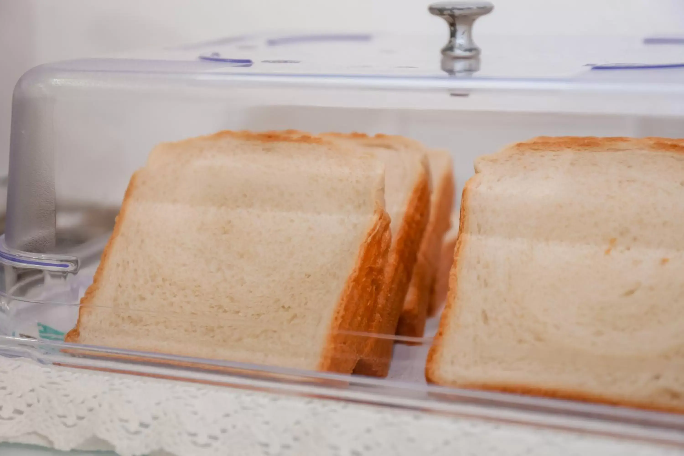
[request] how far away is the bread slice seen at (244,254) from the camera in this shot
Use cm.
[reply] Roughly 35.7 centimetres.
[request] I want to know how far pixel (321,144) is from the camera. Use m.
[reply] Roughly 0.370 metres.
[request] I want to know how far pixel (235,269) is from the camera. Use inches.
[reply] Roughly 14.0 inches.
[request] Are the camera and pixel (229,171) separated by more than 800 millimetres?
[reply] No.
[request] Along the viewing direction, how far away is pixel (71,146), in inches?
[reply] Roughly 14.9 inches.
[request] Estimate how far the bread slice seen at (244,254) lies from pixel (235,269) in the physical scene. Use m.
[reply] Roughly 0.006 metres.
